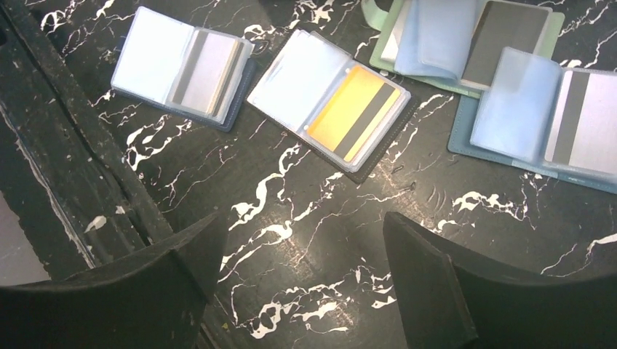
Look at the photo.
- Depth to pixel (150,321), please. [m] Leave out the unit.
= 0.077
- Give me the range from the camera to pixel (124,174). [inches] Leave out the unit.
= 14.3
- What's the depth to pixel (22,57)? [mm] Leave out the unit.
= 401
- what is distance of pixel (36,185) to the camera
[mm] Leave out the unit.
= 376
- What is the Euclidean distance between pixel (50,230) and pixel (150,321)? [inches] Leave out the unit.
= 15.5
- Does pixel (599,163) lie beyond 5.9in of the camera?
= yes
